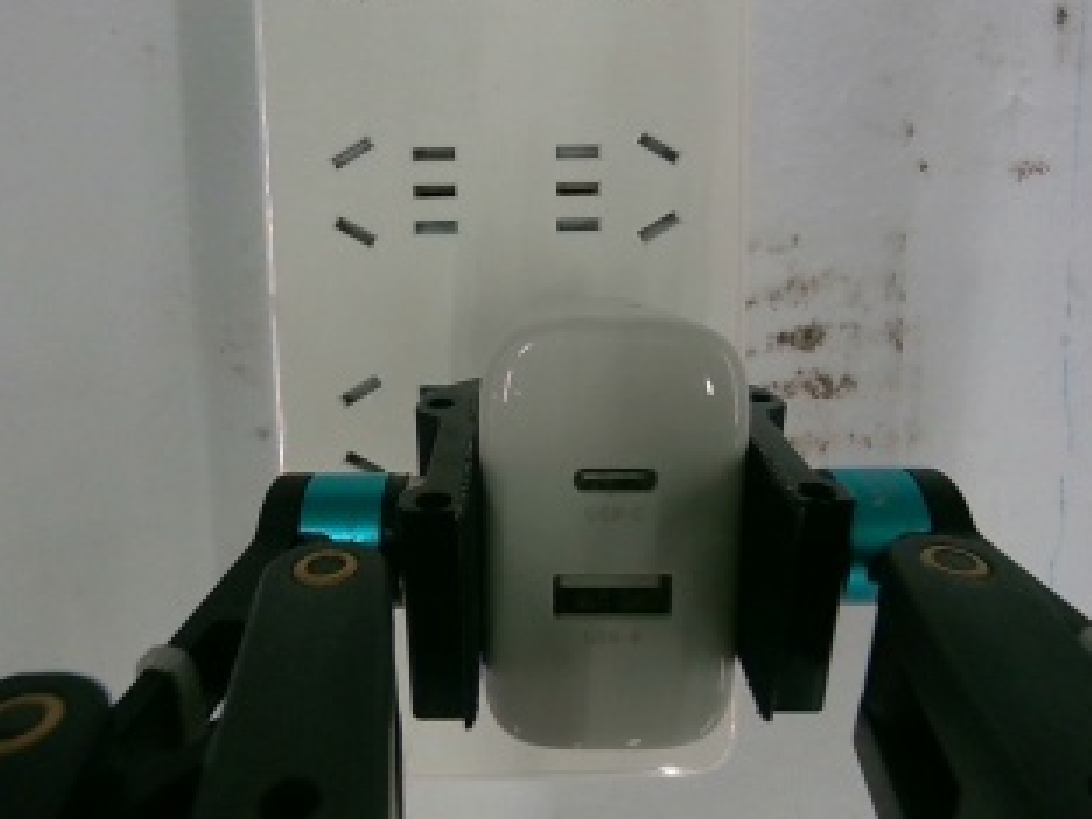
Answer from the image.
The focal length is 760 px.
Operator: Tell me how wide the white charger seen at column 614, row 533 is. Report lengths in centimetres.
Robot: That'd be about 2.9 centimetres.
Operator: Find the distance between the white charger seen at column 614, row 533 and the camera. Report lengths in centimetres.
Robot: The camera is 8.7 centimetres from the white charger seen at column 614, row 533.
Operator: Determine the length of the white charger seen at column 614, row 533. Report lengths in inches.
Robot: Around 2.0 inches, longest side.
